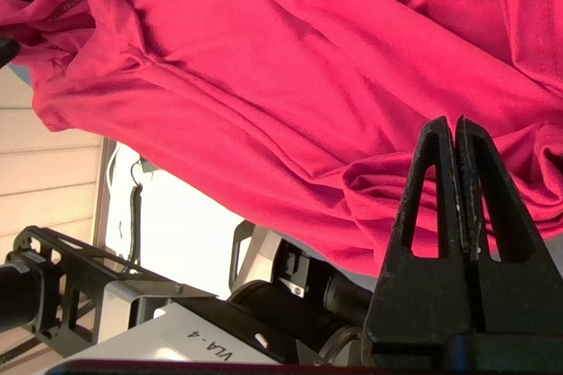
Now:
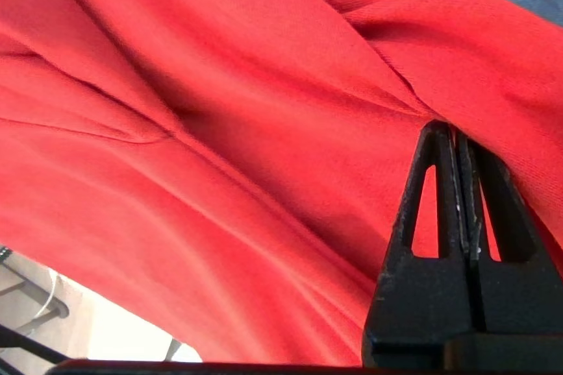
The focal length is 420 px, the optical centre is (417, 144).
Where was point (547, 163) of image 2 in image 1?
out of view
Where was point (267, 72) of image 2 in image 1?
out of view
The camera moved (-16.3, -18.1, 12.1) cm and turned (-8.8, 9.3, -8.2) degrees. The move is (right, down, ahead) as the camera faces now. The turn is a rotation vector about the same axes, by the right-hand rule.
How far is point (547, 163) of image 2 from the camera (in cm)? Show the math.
Same point in image 1: out of view, so can't triangulate
Depth ≈ 10.9 cm
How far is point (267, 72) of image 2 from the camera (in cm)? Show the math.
Same point in image 1: out of view, so can't triangulate
Depth ≈ 13.9 cm
